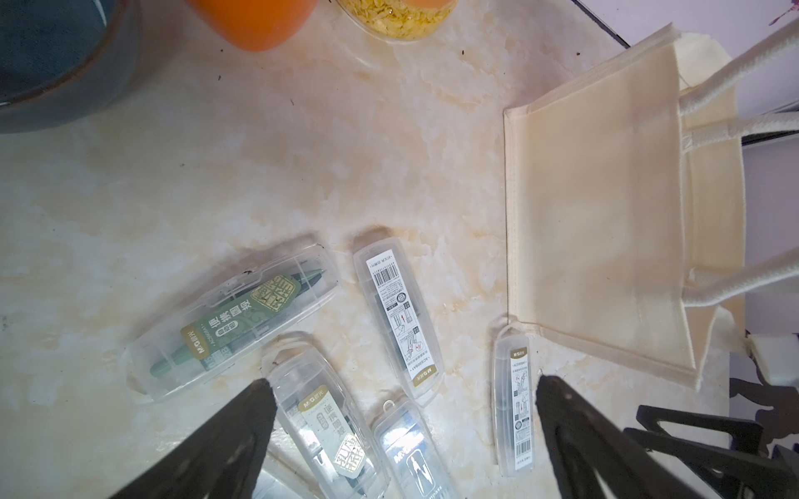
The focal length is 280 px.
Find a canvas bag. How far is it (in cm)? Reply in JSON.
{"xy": [628, 276], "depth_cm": 21.1}
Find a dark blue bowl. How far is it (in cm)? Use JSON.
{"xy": [79, 80], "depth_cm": 12.3}
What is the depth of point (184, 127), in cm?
19.3
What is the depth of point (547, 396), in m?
0.094
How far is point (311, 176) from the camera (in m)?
0.227
